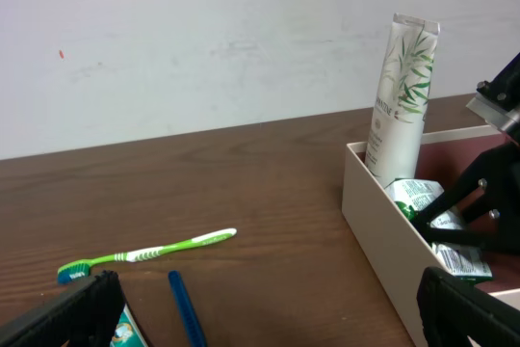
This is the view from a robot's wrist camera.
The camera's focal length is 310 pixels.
Input: Looking at a transparency of this image from its reverse side, is the white plastic tube to the right or left?
Output: Left
Input: If the gripper needs to reach the white plastic tube, does it go left or right from the camera's viewpoint?
Output: Right
